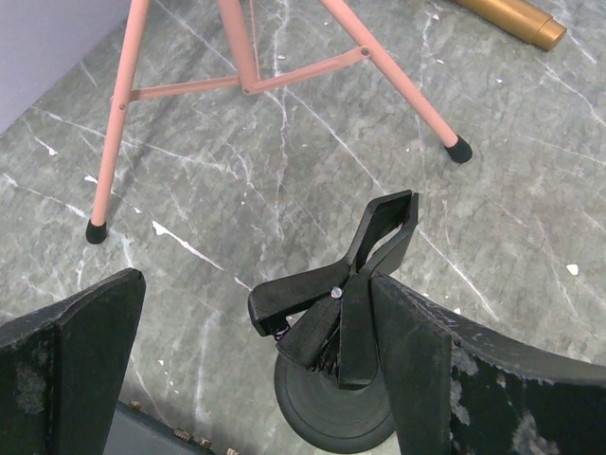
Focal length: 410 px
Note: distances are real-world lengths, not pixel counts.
point (414,27) to point (587,298) straight line: 35.5 cm
point (288,193) to point (467,322) straight line: 33.4 cm
point (108,159) to point (553,294) straight line: 40.6 cm
depth reading for point (288,193): 42.4 cm
point (587,298) camera distance: 35.6 cm
point (467,322) or point (553,294) nearer camera: Point (467,322)
